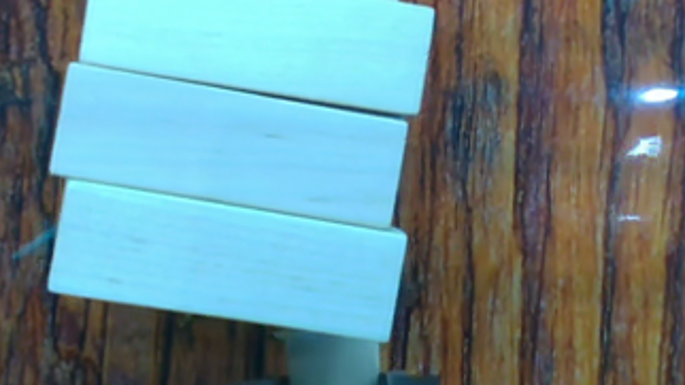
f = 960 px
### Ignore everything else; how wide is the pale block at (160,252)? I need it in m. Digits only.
0.024

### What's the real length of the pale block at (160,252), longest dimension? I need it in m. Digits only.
0.075

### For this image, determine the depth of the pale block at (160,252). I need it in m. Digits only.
0.210

